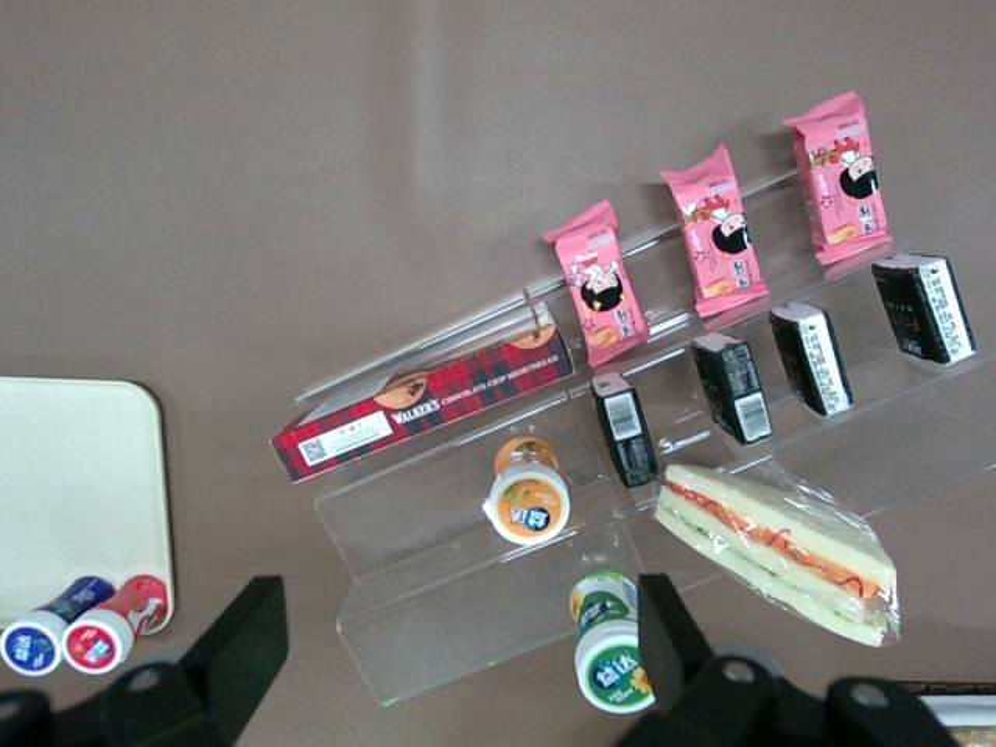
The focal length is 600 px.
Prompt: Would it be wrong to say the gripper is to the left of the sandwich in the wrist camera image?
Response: no

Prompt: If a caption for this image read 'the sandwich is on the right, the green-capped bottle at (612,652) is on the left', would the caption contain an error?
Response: no

